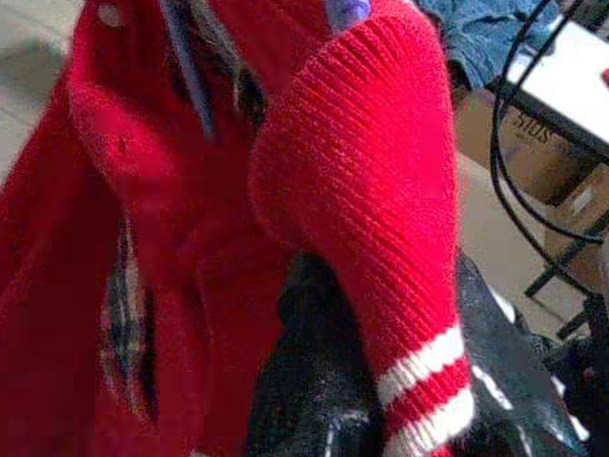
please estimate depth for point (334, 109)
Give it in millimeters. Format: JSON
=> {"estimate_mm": 61}
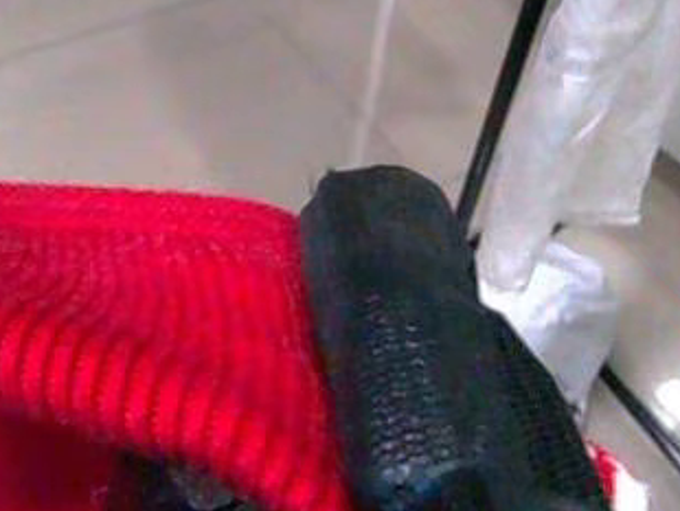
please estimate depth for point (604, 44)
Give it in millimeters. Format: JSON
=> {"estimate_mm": 570}
